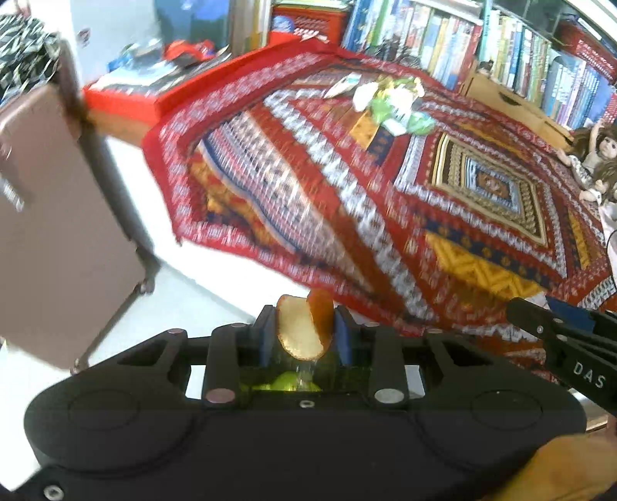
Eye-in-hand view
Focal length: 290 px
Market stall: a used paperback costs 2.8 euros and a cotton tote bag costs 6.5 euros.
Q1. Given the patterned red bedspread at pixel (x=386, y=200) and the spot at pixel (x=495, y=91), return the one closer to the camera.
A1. Depth-wise, of the patterned red bedspread at pixel (x=386, y=200) and the spot at pixel (x=495, y=91), the nearer is the patterned red bedspread at pixel (x=386, y=200).

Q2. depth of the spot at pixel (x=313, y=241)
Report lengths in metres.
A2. The camera sees the spot at pixel (x=313, y=241) at a depth of 0.399 meters.

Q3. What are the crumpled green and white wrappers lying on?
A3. The patterned red cloth

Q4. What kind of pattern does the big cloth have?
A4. It has bands of geometric shapes, with zigzags and nested diamond or square designs.

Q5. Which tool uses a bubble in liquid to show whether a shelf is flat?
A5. A spirit level

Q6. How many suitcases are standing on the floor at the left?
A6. One

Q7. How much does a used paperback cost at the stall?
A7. A used paperback costs 2.8 euros.

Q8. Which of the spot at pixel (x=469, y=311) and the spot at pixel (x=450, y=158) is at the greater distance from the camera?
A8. For the spot at pixel (x=469, y=311) versus the spot at pixel (x=450, y=158), the deeper object is the spot at pixel (x=450, y=158).

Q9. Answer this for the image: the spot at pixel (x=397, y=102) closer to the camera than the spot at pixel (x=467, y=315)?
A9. No

